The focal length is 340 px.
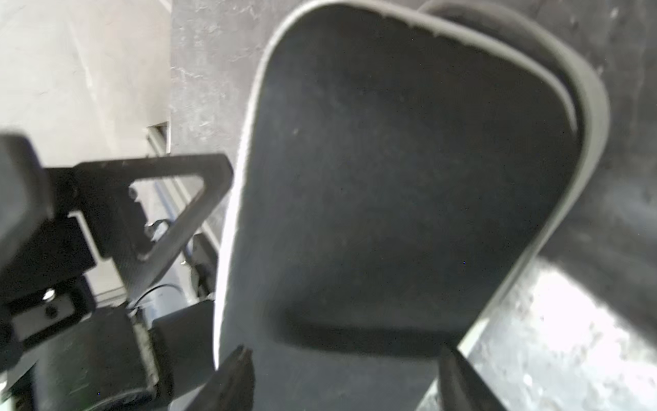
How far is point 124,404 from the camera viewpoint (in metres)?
0.259

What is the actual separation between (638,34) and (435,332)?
9.7cm

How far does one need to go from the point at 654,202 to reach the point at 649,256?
1.5 centimetres

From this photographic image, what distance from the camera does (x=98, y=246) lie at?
6.93 inches

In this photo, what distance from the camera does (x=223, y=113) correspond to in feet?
0.989

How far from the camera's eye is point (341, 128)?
0.082 metres

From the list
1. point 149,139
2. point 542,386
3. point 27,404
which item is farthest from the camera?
point 149,139

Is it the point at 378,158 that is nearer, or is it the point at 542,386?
the point at 378,158

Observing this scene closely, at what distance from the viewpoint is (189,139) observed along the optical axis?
0.380 metres

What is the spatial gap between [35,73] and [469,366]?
0.517m

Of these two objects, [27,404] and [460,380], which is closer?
[460,380]

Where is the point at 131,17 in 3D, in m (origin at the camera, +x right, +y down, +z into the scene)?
(-0.241, -0.217, 0.418)

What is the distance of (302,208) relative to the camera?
93 mm

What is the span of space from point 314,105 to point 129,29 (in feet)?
1.505

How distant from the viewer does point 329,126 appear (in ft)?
0.270

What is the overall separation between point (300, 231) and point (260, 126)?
0.095 ft

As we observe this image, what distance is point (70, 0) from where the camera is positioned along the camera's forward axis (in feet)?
1.238

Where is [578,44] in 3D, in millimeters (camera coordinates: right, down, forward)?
(76, -45, 95)

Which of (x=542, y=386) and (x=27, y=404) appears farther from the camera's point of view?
(x=27, y=404)

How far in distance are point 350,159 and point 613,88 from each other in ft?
0.260

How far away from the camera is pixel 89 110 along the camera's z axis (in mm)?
453

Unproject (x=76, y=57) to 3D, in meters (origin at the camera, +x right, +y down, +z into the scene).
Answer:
(-0.297, -0.166, 0.412)

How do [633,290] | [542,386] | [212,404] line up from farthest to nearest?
1. [542,386]
2. [633,290]
3. [212,404]
